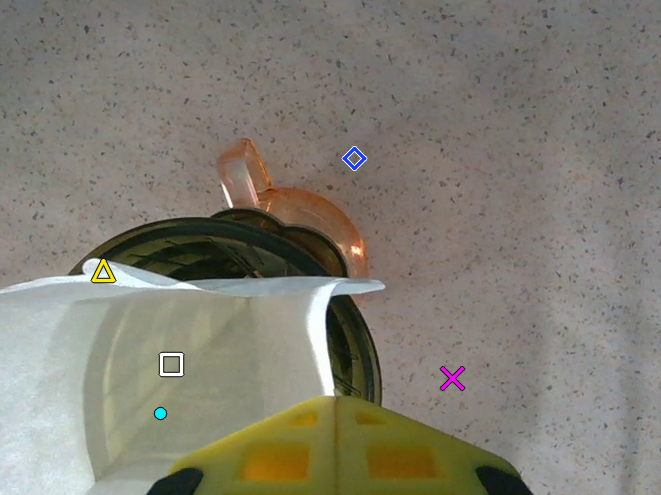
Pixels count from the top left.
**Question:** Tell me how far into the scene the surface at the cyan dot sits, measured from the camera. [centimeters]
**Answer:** 14.8 cm from the camera.

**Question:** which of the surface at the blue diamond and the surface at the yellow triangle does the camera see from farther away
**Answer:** The surface at the blue diamond, it's more distant.

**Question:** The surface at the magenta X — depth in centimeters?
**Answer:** Depth: 30.4 cm.

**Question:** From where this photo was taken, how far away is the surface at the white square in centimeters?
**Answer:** Estimated at 15.1 cm.

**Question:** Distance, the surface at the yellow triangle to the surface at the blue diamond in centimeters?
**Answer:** Somewhere around 19.1 cm.

